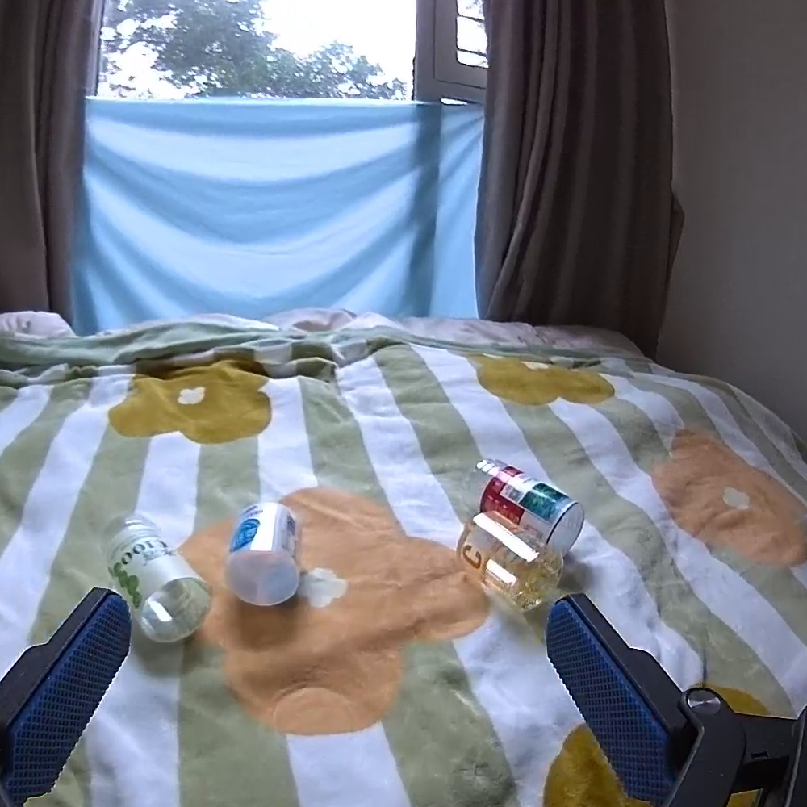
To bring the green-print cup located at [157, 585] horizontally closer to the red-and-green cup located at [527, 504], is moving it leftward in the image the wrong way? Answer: yes
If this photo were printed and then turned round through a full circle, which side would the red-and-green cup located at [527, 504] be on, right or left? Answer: right
